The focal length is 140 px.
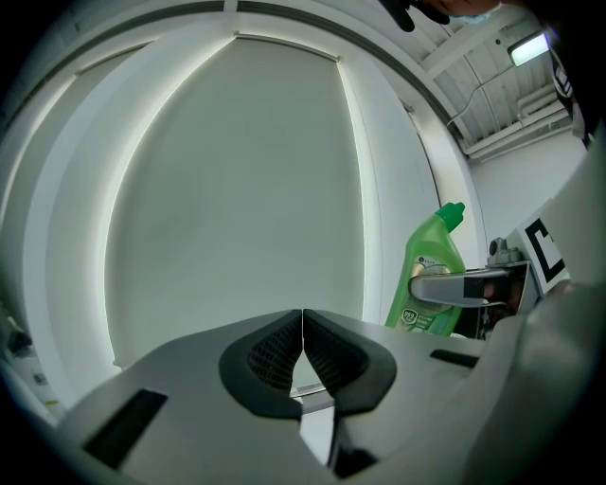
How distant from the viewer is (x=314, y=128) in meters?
0.442

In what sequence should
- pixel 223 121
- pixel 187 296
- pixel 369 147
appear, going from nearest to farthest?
pixel 187 296 < pixel 223 121 < pixel 369 147

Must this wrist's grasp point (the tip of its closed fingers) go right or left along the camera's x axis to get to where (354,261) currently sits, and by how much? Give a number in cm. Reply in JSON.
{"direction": "right", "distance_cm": 15.2}

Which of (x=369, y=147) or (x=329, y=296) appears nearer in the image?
(x=329, y=296)

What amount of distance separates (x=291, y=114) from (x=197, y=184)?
40.6cm

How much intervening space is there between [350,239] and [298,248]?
0.172 meters

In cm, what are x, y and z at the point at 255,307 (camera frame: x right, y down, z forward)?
(-11.8, 16.3, 32.3)

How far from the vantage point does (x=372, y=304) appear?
16.42 inches

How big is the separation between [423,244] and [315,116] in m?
0.590

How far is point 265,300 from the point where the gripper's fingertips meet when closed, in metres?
0.263

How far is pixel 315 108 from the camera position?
0.461 metres

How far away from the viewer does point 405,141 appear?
0.364m

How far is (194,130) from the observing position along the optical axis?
1.007 feet

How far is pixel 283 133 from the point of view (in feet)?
1.310

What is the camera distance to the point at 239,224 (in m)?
0.332

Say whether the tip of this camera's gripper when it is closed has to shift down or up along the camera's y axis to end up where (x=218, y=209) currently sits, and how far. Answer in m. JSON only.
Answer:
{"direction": "up", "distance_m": 0.131}

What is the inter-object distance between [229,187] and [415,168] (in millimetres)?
540

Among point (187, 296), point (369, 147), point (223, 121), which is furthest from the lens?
point (369, 147)

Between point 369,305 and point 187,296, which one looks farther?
point 369,305

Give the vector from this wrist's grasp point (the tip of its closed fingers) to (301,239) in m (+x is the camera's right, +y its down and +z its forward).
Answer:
(-0.013, -0.059, 0.270)

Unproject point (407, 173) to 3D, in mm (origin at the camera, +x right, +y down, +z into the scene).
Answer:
(320, -207, 359)

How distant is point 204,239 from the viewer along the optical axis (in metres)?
0.302

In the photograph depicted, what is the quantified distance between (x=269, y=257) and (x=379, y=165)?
18.98 inches

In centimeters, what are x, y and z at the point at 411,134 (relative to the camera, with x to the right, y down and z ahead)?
(38.0, -37.7, 36.1)

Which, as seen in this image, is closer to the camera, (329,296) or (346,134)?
(329,296)

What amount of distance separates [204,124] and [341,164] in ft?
1.540

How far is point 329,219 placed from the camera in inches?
16.34
